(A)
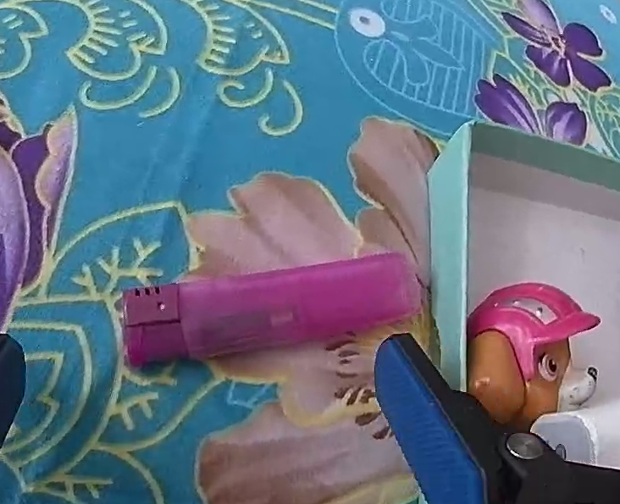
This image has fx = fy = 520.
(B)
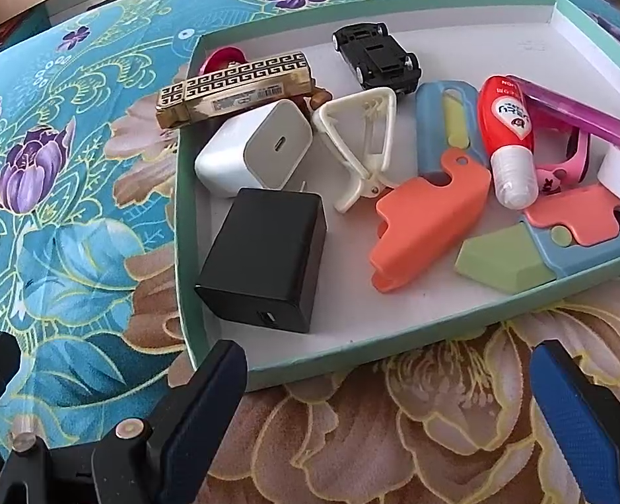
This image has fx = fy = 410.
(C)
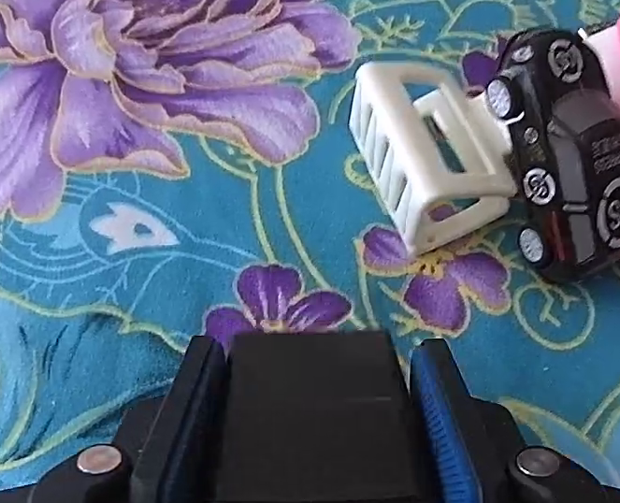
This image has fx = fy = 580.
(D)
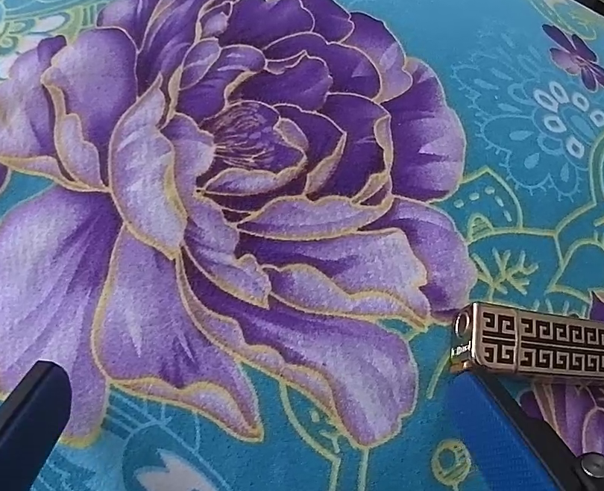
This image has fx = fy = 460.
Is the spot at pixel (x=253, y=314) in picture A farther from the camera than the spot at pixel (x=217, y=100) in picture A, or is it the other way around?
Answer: the spot at pixel (x=217, y=100) in picture A
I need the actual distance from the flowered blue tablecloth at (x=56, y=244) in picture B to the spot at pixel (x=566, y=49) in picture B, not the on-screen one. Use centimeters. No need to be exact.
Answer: around 39cm
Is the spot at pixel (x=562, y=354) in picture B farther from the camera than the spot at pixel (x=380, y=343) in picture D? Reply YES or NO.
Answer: NO
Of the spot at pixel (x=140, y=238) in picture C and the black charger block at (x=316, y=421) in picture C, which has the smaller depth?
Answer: the black charger block at (x=316, y=421) in picture C
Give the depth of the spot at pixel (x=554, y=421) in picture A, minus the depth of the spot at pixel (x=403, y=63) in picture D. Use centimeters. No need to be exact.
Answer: -8cm
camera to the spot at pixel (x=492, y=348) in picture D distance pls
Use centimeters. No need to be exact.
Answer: around 12cm
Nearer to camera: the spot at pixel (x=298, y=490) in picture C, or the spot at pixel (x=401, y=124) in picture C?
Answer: the spot at pixel (x=298, y=490) in picture C
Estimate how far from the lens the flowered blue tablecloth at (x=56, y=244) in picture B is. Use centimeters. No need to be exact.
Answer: around 21cm
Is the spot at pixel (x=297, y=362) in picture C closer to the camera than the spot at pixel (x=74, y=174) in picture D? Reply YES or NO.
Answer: YES
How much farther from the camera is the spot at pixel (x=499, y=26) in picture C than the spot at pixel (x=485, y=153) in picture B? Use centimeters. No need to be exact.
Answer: 4cm
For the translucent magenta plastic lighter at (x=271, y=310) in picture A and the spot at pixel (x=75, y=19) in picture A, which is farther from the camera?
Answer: the spot at pixel (x=75, y=19) in picture A
